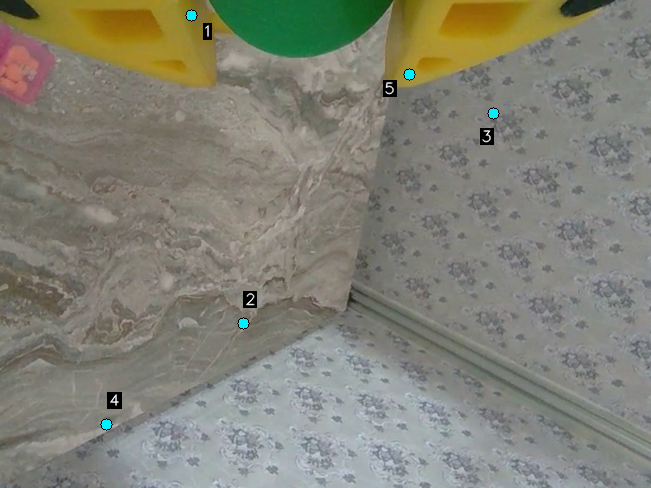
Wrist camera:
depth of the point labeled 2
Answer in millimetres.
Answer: 598
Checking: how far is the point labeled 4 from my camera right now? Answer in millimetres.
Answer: 478
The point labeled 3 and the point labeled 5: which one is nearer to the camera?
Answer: point labeled 5
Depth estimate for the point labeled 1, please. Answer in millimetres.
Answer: 69
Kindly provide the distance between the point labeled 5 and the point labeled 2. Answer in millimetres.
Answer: 547
